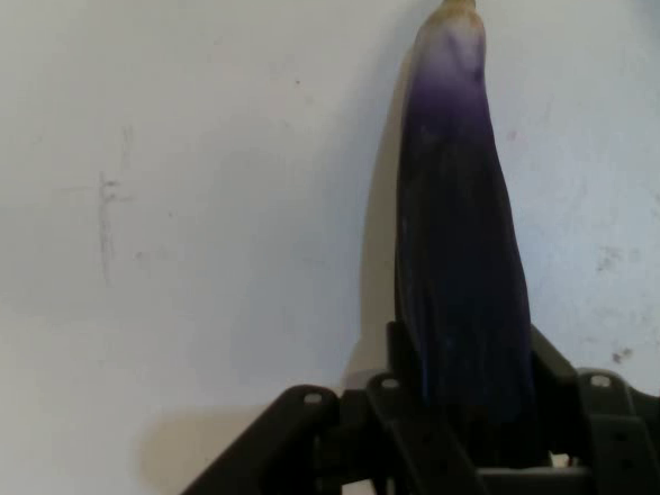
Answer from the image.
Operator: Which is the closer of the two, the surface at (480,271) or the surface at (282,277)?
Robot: surface at (480,271)
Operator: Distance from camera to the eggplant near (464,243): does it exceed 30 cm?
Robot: No
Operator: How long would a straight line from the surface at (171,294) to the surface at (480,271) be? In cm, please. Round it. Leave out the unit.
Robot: 13
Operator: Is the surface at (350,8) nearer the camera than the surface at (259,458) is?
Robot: No
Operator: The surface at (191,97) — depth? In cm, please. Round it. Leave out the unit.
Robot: 26
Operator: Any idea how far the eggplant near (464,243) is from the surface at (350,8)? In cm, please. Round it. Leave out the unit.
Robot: 13
